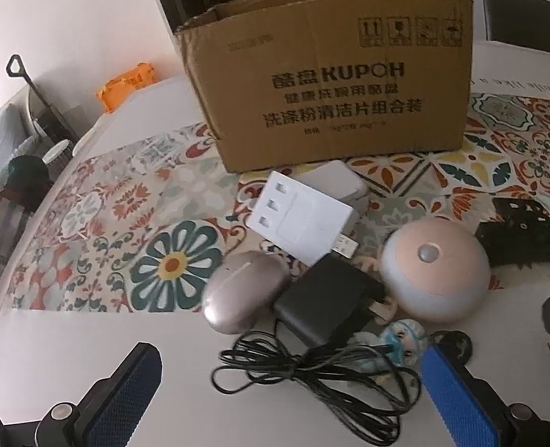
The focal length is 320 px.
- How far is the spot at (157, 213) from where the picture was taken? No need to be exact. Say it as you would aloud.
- Three hundred ten millimetres.
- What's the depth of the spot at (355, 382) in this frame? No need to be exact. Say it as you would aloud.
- One hundred fifty-nine millimetres.
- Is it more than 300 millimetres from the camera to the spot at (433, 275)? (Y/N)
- N.
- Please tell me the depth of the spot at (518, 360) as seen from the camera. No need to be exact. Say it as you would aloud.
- One hundred thirty-five millimetres.
